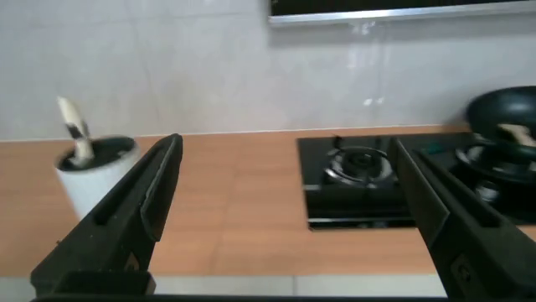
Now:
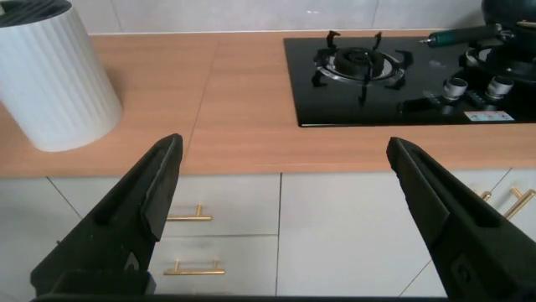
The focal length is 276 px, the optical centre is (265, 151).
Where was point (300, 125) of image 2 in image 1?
[310, 227]
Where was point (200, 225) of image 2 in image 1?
out of view
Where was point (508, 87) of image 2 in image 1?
[495, 192]
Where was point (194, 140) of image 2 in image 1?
[220, 244]
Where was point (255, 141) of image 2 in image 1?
[272, 244]
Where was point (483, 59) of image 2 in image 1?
[472, 157]
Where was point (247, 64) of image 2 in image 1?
[266, 165]
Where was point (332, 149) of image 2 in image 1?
[338, 253]
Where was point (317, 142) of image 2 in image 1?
[326, 245]
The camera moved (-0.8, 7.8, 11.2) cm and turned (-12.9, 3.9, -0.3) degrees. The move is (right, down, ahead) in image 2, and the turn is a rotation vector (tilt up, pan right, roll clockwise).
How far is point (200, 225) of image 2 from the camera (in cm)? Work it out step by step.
Same point in image 1: out of view, so can't triangulate
Depth by eye: about 59.5 cm
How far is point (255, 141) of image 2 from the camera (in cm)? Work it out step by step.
Same point in image 1: (272, 244)
Lens distortion: small
Without the rotation = (272, 244) rotated by (12.9, -3.9, 0.3) degrees = (253, 179)
Disparity in y = 179 - 141 = 38 px
Pixels from centre = 179 - 151 = 28 px
Depth = (focal length * move down - pixels from centre * move ahead) / disparity = (276 * 7.8 - 28 * 11.2) / 38 = (2152.8 - 313.6) / 38 = 1839.2 / 38 = 48.4 cm
